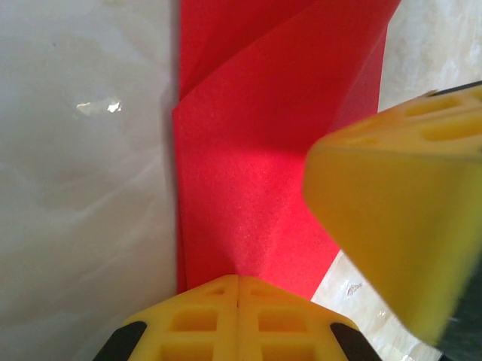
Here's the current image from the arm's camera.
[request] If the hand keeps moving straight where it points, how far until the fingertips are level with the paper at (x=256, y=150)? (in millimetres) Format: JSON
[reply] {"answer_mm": 14}
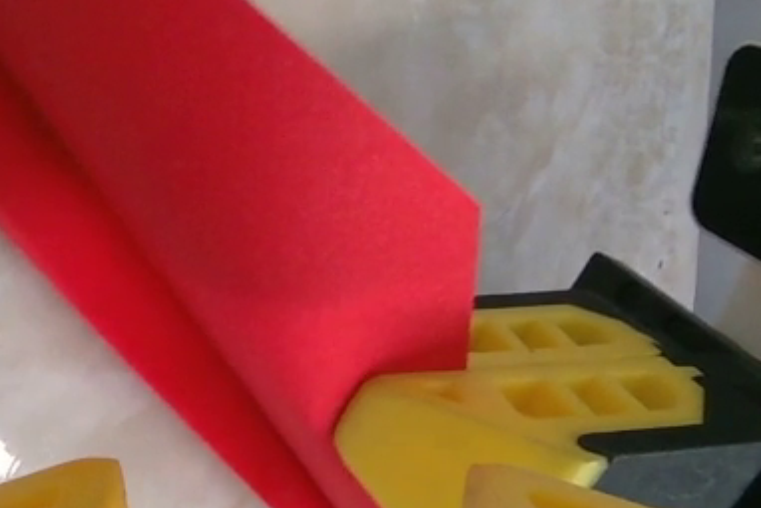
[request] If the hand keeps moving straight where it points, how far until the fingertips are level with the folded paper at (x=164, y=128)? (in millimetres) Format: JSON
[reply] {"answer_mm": 33}
